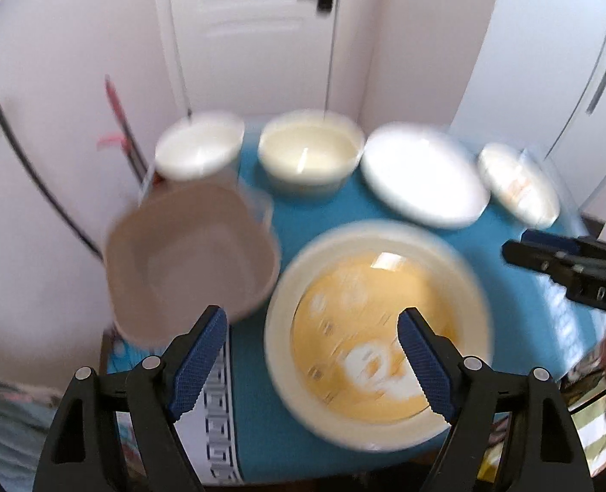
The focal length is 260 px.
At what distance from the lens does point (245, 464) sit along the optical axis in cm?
16.7

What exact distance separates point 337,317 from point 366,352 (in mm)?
43

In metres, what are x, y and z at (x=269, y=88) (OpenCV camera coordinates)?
(-0.186, -0.842, 1.218)

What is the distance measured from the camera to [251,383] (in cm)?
21.3

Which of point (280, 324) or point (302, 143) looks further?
point (302, 143)

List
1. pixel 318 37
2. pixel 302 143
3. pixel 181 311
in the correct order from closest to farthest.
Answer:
pixel 181 311 < pixel 302 143 < pixel 318 37

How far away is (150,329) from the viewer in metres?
0.205

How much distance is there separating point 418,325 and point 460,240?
29.6cm

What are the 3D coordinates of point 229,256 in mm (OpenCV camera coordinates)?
(-81, 12, 286)

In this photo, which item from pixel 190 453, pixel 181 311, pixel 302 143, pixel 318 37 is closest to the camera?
pixel 190 453

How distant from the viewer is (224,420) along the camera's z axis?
0.190 metres

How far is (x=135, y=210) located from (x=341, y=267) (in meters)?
0.228

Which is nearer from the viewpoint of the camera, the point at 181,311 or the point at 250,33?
the point at 181,311

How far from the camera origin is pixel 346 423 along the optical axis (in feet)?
0.586

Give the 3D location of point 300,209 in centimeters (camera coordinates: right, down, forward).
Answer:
(-0.3, -4.8, 33.7)

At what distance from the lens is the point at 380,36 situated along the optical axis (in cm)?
88.4

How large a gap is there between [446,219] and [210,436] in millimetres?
373

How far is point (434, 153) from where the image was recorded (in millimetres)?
388

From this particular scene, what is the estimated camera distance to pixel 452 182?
0.378 m

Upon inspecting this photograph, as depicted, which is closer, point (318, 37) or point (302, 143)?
point (302, 143)

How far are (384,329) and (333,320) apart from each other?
0.164 ft

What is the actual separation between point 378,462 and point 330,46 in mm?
1413

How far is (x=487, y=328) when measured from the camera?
212 mm
